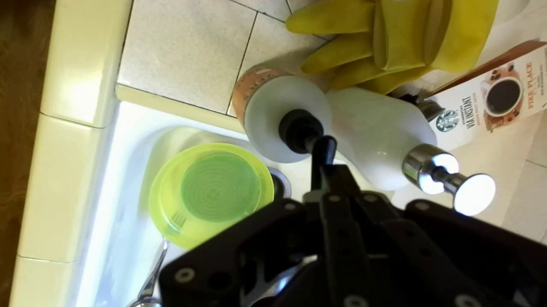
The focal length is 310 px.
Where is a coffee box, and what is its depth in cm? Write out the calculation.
Position in the image: (494, 96)
Edges: (479, 66), (507, 125)
Span in the image = √((507 - 479)² + (125 - 66)²) = 65 px
Actual span ≈ 8.4 cm
Distance = focal length · actual span / span in the image = 310 · 8.4 / 65 = 40.1 cm
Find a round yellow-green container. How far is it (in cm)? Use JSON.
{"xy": [213, 183], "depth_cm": 48.2}
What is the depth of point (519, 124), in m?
0.401
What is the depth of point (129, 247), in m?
0.520
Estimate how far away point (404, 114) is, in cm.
24.2
